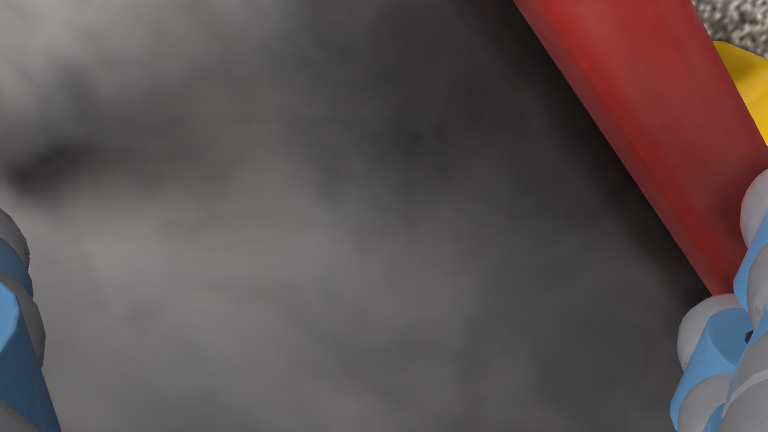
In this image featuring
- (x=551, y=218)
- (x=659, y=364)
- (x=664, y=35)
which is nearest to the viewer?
(x=664, y=35)

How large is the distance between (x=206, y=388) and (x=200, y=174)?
6.1 cm

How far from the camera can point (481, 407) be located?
0.560 ft

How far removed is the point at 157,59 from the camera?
0.118 m

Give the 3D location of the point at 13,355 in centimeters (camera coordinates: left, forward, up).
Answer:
(4.4, 7.3, -1.7)

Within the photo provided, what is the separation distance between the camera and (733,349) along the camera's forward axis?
104 mm

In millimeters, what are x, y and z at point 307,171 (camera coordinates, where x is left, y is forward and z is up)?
(16, 132, 10)

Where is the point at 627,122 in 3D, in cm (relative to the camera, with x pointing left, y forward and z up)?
(-4.1, 10.4, 1.6)

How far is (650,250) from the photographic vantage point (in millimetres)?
151

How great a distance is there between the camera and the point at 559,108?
0.131 m

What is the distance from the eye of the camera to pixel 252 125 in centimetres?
12.6

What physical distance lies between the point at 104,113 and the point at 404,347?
0.089 metres

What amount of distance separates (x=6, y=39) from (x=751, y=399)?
130mm

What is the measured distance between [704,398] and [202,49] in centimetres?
10.8

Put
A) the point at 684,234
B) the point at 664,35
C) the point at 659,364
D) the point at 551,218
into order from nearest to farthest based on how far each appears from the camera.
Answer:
1. the point at 664,35
2. the point at 684,234
3. the point at 551,218
4. the point at 659,364

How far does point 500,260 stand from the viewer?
14.7 centimetres

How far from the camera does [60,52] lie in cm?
11.6

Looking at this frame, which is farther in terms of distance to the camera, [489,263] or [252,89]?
[489,263]

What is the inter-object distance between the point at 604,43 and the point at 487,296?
0.075m

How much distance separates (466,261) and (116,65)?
87mm

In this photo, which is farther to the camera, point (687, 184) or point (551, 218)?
point (551, 218)

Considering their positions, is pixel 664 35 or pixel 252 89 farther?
pixel 252 89

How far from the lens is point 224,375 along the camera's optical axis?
0.158 metres
